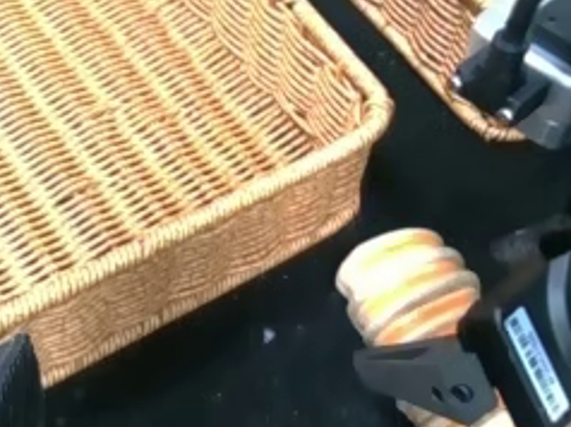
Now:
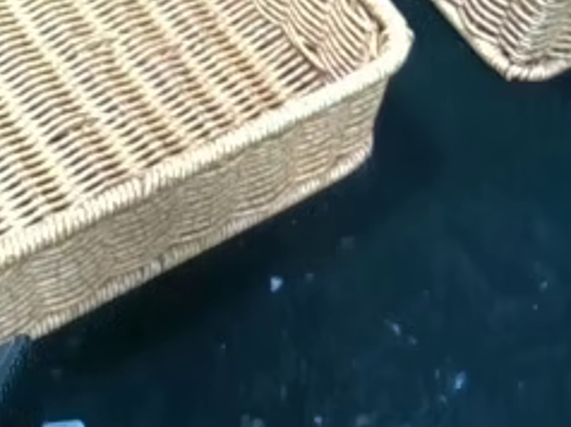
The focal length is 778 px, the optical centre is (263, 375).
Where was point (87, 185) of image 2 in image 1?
[91, 245]
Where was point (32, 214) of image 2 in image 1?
[39, 273]
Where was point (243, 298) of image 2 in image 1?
[237, 350]
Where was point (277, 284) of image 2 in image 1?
[269, 336]
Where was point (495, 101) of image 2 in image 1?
[475, 161]
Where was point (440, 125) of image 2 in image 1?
[423, 184]
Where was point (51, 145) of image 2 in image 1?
[57, 207]
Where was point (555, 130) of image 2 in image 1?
[532, 187]
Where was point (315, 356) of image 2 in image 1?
[306, 403]
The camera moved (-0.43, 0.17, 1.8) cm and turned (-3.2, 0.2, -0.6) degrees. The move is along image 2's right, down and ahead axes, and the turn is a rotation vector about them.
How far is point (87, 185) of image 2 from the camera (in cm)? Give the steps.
Same point in image 1: (91, 245)
Lens distortion: small
Without the rotation = (91, 245) rotated by (3.2, -0.2, 0.6) degrees = (88, 198)
Shift in y = 198 − 185 = 13 px
Pixels from centre = 198 − 375 = -177 px
Depth = (focal length × move down − pixels from centre × move ahead) ÷ shift = (778 × 0.17 − (-177) × 1.8) ÷ 13 = (132.26 − (-318.6)) ÷ 13 = 450.86 ÷ 13 = 34.7 cm
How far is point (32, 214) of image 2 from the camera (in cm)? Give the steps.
Same point in image 1: (39, 273)
Lens distortion: small
Without the rotation = (39, 273) rotated by (3.2, -0.2, 0.6) degrees = (35, 226)
Shift in y = 226 − 214 = 12 px
Pixels from centre = 226 − 375 = -149 px
Depth = (focal length × move down − pixels from centre × move ahead) ÷ shift = (778 × 0.17 − (-149) × 1.8) ÷ 12 = (132.26 − (-268.2)) ÷ 12 = 400.46 ÷ 12 = 33.4 cm
